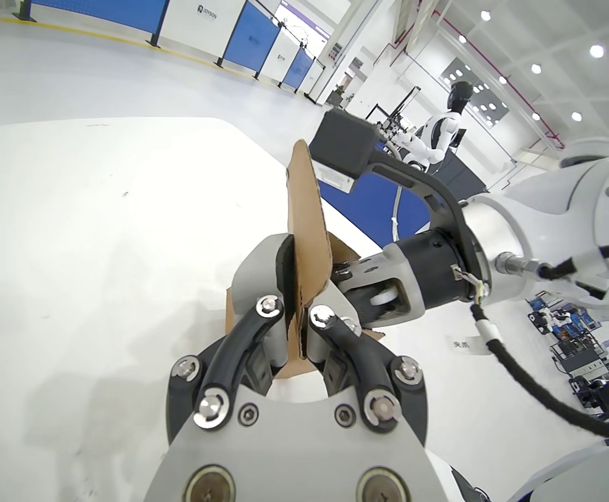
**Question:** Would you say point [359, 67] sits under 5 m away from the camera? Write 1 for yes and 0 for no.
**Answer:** 0

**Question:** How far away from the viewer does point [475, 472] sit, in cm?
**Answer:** 122.9

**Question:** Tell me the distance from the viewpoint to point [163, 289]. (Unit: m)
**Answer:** 0.216

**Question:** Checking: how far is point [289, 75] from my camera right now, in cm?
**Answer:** 540.6

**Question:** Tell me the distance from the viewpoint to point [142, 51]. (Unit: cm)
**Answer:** 228.6

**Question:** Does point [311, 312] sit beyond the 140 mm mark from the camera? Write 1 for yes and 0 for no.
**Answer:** 0

